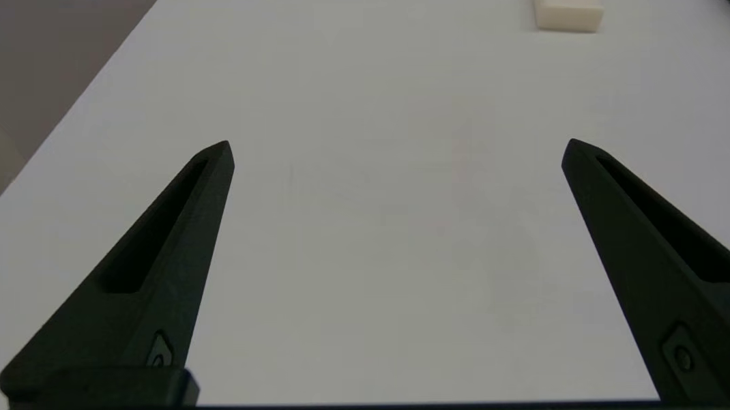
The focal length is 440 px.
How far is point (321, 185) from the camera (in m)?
0.31
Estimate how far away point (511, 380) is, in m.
0.21
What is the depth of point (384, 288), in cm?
25.2
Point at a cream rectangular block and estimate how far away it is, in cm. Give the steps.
Position in the image: (567, 3)
Edges: (533, 3), (600, 3)
Apparent size = 600 - 533 = 67 px
Physical size ~ 6.4 cm
Depth = focal length * physical size / apparent size = 440 * 6.4 / 67 = 42.0 cm
